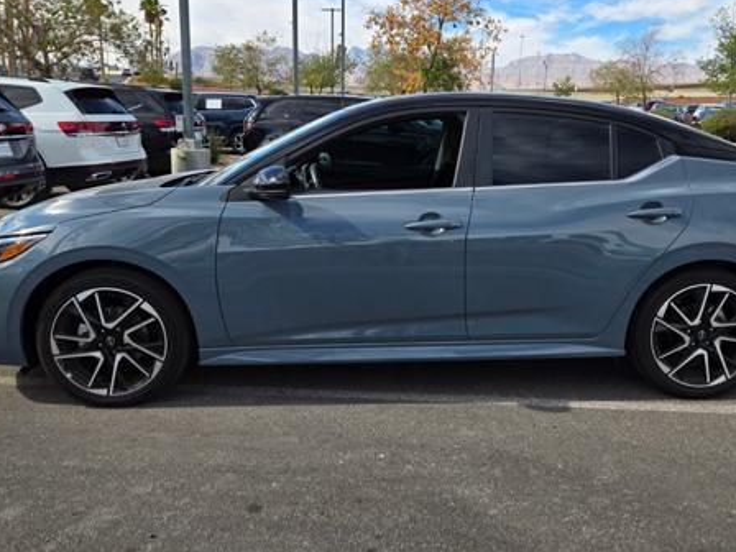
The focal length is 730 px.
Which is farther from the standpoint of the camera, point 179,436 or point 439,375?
point 439,375

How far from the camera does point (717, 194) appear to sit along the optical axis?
146 inches

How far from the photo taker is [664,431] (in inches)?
138

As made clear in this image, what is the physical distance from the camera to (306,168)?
393 centimetres

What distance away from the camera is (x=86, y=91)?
34.3ft

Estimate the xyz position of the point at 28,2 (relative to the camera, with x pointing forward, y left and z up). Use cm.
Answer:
(2544, 1140, 925)

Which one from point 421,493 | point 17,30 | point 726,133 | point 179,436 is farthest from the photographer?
point 726,133

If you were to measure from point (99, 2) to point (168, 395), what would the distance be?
27972mm

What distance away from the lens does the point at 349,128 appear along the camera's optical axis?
152 inches

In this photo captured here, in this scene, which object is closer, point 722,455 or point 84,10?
point 722,455

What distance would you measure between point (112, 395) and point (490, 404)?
6.45ft

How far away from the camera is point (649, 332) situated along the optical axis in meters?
3.80

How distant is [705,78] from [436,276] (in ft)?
109

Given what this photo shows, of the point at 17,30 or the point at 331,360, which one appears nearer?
the point at 331,360

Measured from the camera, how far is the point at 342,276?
3710mm

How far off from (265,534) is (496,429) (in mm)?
1301

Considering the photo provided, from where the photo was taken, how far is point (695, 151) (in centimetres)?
383

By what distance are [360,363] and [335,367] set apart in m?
0.27

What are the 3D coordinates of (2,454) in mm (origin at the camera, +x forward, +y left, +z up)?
(3471, 1638, -799)

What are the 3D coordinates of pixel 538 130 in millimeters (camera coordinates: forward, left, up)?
(3836, -910, 778)

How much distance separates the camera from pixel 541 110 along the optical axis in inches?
151

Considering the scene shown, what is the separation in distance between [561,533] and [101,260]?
99.9 inches

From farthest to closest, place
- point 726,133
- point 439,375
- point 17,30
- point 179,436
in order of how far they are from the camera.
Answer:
point 726,133, point 17,30, point 439,375, point 179,436
